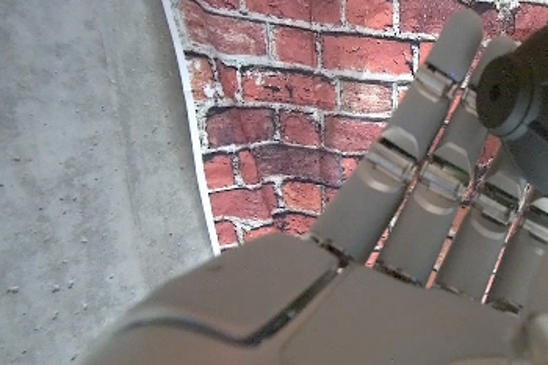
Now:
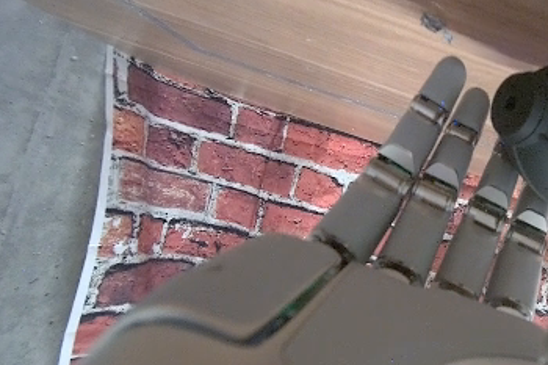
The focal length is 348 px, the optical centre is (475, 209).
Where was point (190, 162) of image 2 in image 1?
[237, 1]
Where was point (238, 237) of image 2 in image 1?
[306, 77]
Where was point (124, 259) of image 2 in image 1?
[216, 102]
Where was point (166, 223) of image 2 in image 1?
[238, 70]
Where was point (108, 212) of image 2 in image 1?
[187, 54]
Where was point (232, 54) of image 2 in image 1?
out of view
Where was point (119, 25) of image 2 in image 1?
out of view
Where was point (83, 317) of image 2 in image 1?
[204, 156]
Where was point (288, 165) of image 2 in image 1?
out of view
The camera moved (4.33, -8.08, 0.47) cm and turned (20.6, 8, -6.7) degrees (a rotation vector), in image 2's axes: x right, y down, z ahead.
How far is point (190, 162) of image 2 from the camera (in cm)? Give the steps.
In image 1: (237, 1)
Lens distortion: small, but non-square pixels can throw off triangulation
Depth by eye: about 61.5 cm
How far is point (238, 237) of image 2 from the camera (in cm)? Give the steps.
In image 1: (306, 77)
Lens distortion: small, but non-square pixels can throw off triangulation
Depth by eye: about 63.9 cm
